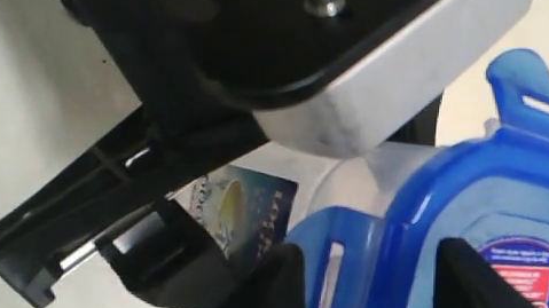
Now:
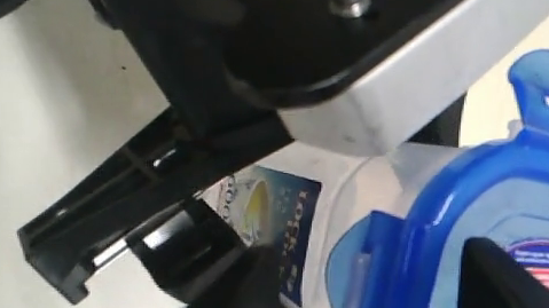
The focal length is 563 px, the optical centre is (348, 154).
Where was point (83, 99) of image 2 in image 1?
[54, 95]
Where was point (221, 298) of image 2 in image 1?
on the gripper
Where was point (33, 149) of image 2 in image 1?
[1, 148]
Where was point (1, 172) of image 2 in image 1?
out of view
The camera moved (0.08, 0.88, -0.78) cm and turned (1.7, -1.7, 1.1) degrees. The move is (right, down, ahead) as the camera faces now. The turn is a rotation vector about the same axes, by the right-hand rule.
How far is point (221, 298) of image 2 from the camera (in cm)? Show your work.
Same point in image 1: it moves with the camera, so can't triangulate
Depth ≈ 9.1 cm
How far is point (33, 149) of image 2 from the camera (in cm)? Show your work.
Same point in image 1: (1, 148)
Lens distortion: small
Without the rotation = (1, 148) rotated by (-1.7, 1.7, -1.1) degrees = (24, 171)
Disparity in y = 171 − 149 = 22 px
Pixels from centre = 171 − 154 = 17 px
Depth = (focal length × move down − pixels from centre × move ahead) / disparity = (563 × 0.88 − 17 × (-0.78)) / 22 = (495.44 − (-13.26)) / 22 = 508.7 / 22 = 23.1 cm
